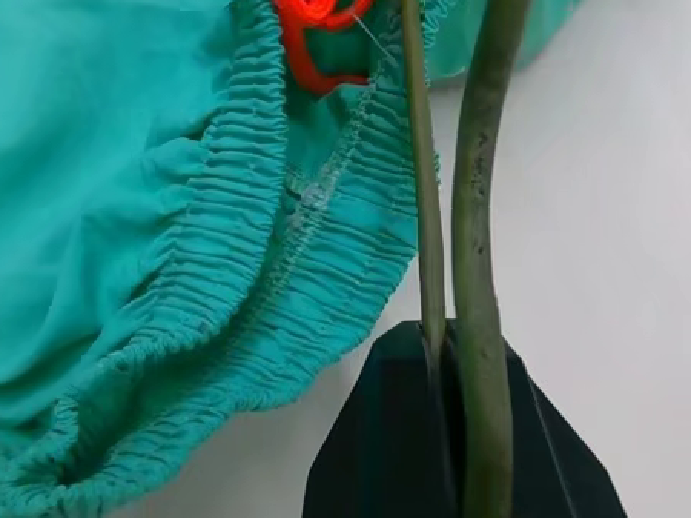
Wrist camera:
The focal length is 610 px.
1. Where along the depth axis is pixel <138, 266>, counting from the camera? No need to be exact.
About 116 millimeters.
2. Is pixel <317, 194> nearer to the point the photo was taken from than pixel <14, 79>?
Yes.
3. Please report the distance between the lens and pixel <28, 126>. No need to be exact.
About 149 millimeters.
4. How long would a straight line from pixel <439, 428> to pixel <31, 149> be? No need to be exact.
About 126 millimeters.
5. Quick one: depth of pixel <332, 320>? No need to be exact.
About 113 millimeters.
